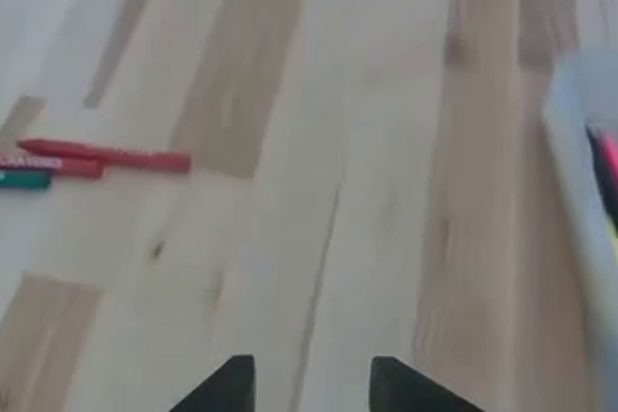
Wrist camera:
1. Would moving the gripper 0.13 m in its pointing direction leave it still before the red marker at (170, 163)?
Yes
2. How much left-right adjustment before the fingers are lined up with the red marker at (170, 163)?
0.054 m to the left
